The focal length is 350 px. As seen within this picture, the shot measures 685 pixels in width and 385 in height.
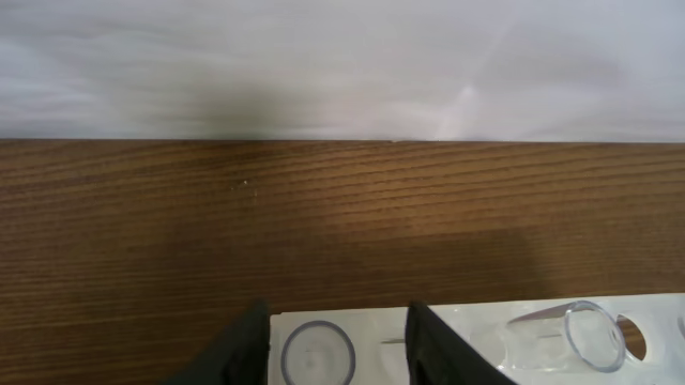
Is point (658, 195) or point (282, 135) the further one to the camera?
point (658, 195)

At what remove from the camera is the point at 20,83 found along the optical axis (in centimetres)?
20.2

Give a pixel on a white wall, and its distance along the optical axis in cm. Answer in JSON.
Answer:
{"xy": [343, 64], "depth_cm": 20.8}

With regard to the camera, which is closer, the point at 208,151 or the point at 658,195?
the point at 208,151

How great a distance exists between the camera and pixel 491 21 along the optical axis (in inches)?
7.57

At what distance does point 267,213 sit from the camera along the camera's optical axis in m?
0.233

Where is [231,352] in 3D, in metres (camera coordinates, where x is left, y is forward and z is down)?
(0.020, 0.068, 0.031)

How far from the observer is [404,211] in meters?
0.244

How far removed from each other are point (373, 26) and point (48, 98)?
0.202 meters

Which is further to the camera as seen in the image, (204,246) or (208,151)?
(208,151)

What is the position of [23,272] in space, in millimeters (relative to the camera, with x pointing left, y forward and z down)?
(178, 196, 45)

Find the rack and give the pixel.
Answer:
[470, 327]

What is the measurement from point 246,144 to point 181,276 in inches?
4.04

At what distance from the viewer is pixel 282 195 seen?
0.789ft

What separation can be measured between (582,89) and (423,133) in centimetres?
11.7

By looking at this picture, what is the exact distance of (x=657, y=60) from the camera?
0.764 ft

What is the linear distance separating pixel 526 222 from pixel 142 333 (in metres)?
0.261

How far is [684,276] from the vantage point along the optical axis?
25.0cm

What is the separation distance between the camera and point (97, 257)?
0.674 feet
